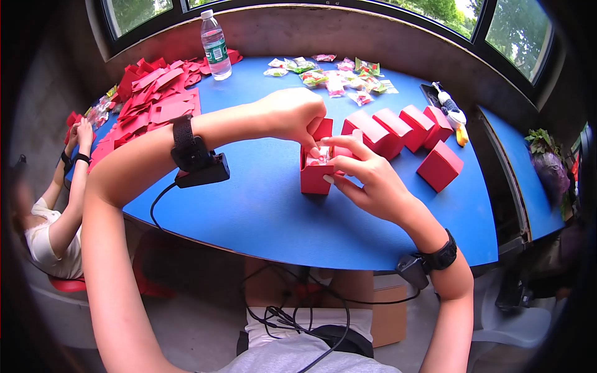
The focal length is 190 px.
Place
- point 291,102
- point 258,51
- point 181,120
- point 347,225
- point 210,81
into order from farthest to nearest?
1. point 258,51
2. point 210,81
3. point 347,225
4. point 291,102
5. point 181,120

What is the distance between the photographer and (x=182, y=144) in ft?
0.512

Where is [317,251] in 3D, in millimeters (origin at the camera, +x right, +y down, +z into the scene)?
(24, 110, 268)

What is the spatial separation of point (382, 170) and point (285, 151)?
0.195 meters

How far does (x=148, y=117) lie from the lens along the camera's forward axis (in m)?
0.377

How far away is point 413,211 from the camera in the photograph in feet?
0.679

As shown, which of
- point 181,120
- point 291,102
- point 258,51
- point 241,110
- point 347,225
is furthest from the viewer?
point 258,51

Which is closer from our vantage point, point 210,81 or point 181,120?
point 181,120

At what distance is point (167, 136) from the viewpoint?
0.153 metres

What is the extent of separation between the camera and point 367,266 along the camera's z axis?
0.254m

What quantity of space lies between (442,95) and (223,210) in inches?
25.29

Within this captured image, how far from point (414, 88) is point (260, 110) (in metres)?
0.540

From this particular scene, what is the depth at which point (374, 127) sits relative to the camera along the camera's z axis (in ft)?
0.959

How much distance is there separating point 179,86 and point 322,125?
0.487 meters

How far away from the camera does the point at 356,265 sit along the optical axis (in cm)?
25.6

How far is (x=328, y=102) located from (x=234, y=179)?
0.917 ft

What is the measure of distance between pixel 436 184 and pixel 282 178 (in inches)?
11.51

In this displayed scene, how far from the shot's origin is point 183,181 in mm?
205

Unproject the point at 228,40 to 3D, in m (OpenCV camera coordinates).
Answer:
(-0.258, -0.486, 0.520)

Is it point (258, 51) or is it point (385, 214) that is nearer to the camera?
point (385, 214)

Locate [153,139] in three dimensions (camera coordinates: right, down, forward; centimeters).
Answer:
(-15.1, -3.9, 15.0)

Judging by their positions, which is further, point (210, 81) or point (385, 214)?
point (210, 81)

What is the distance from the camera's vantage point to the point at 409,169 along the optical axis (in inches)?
13.26
